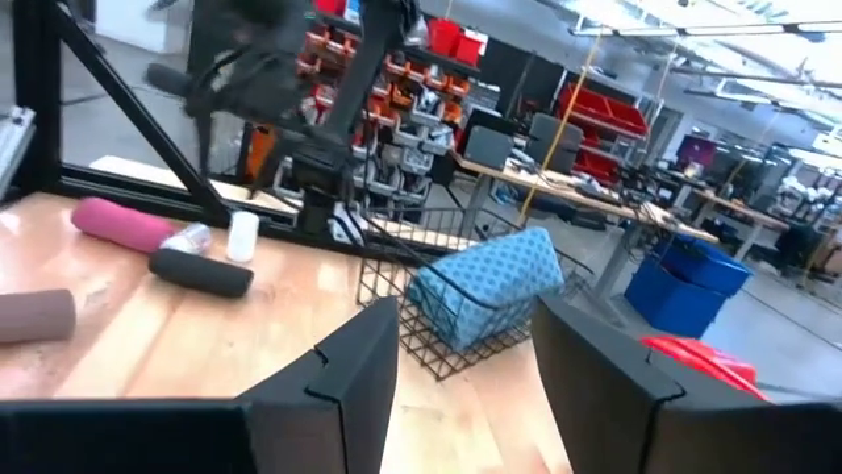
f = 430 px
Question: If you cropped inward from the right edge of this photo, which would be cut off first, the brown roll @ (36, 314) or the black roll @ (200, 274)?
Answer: The black roll

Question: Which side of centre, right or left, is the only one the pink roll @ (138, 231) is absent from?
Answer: Right

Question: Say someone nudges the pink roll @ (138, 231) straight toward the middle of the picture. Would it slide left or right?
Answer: Right

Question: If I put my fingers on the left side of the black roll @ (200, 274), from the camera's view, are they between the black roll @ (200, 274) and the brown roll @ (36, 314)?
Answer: Yes

